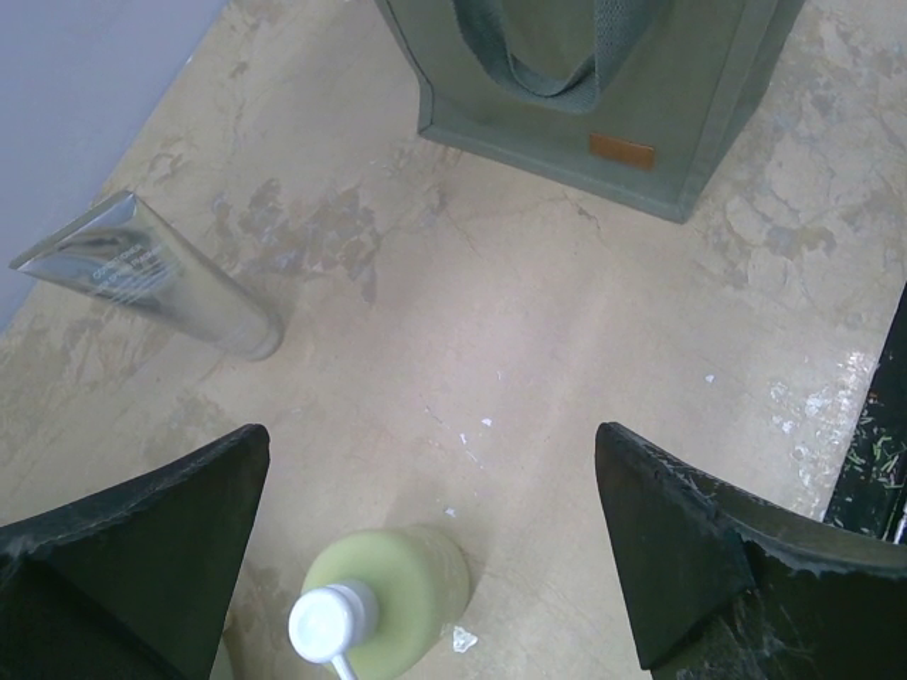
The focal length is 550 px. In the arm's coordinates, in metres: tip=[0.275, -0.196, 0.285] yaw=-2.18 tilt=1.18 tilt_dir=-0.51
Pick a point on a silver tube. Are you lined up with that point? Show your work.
Silver tube: pixel (121, 255)
Spot straight below the gripper: (527, 499)
Offset right in the picture ≈ -0.214 m
Offset up in the picture ≈ 0.129 m
Picture right, in the arm's axes = (cos(yaw), sin(yaw)) = (cos(-2.18), sin(-2.18)) = (-0.572, -0.820)
Picture up, in the arm's axes = (-sin(yaw), cos(yaw)) = (0.820, -0.572)
Move = offset right × picture right + offset up × picture up = -0.214 × (-0.572, -0.820) + 0.129 × (0.820, -0.572) = (0.228, 0.102) m
Target = tip + move = (0.275, -0.196) + (0.228, 0.102) = (0.503, -0.094) m
Distance to move = √(0.228² + 0.102²) = 0.250 m
Lined up (within 0.02 m)? 0.250 ≥ 0.02, so no
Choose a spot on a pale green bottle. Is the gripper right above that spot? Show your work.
Pale green bottle: pixel (386, 591)
Spot straight below the gripper: (527, 499)
Offset right in the picture ≈ -0.061 m
Offset up in the picture ≈ -0.051 m
Picture right, in the arm's axes = (cos(yaw), sin(yaw)) = (cos(-2.18), sin(-2.18)) = (-0.572, -0.820)
Picture up, in the arm's axes = (-sin(yaw), cos(yaw)) = (0.820, -0.572)
Move = offset right × picture right + offset up × picture up = -0.061 × (-0.572, -0.820) + (-0.051) × (0.820, -0.572) = (-0.007, 0.079) m
Target = tip + move = (0.275, -0.196) + (-0.007, 0.079) = (0.268, -0.117) m
Distance to move = √((-0.007)² + 0.079²) = 0.079 m
Lined up (within 0.02 m)? 0.079 ≥ 0.02, so no
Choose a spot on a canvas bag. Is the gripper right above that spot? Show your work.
Canvas bag: pixel (621, 99)
Spot straight below the gripper: (527, 499)
Offset right in the picture ≈ 0.081 m
Offset up in the picture ≈ 0.243 m
Picture right, in the arm's axes = (cos(yaw), sin(yaw)) = (cos(-2.18), sin(-2.18)) = (-0.572, -0.820)
Picture up, in the arm's axes = (-sin(yaw), cos(yaw)) = (0.820, -0.572)
Move = offset right × picture right + offset up × picture up = 0.081 × (-0.572, -0.820) + 0.243 × (0.820, -0.572) = (0.153, -0.205) m
Target = tip + move = (0.275, -0.196) + (0.153, -0.205) = (0.428, -0.401) m
Distance to move = √(0.153² + (-0.205)²) = 0.256 m
Lined up (within 0.02 m)? 0.256 ≥ 0.02, so no
